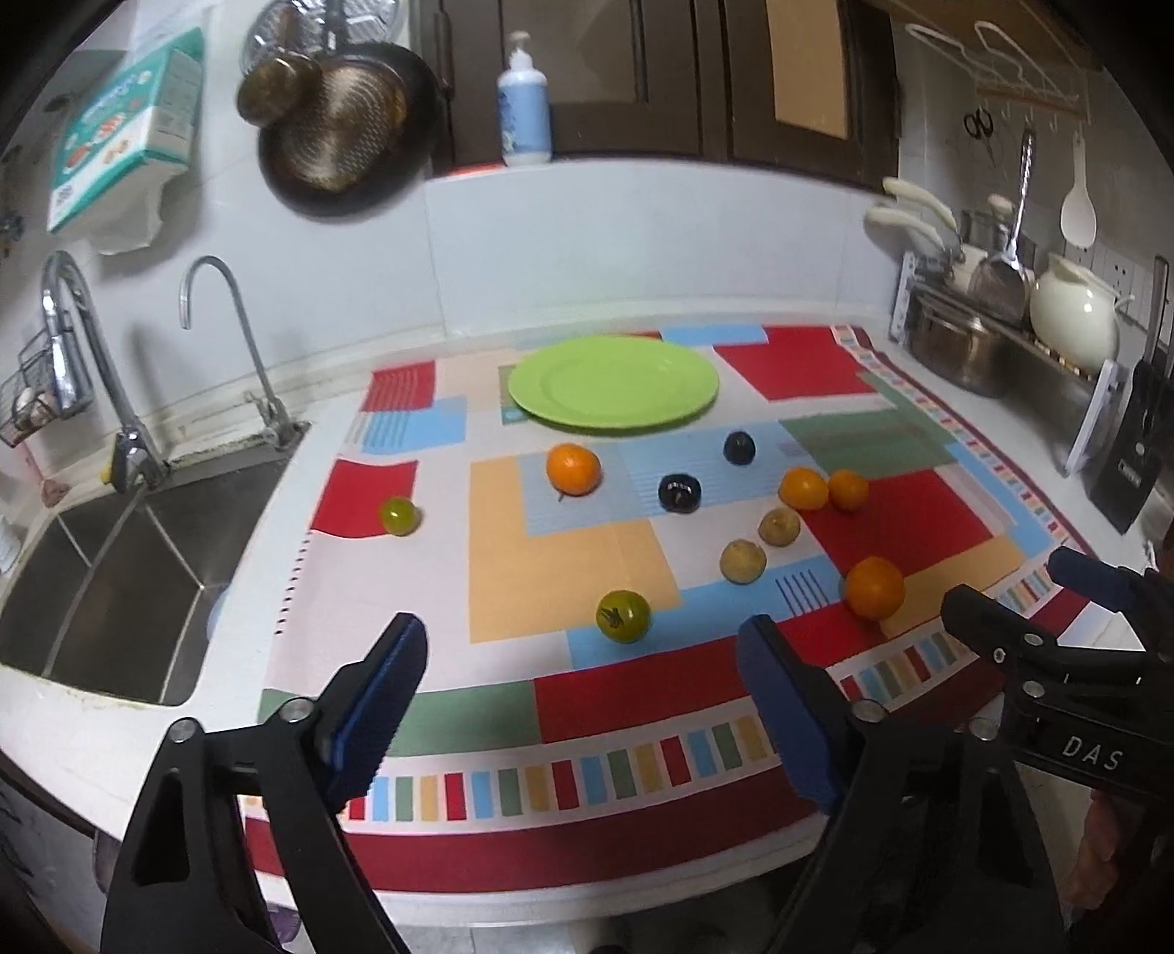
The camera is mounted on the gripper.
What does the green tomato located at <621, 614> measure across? 2.9 centimeters
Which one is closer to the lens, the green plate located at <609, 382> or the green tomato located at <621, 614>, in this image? the green tomato
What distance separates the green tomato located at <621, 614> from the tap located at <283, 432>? 46.9 centimeters
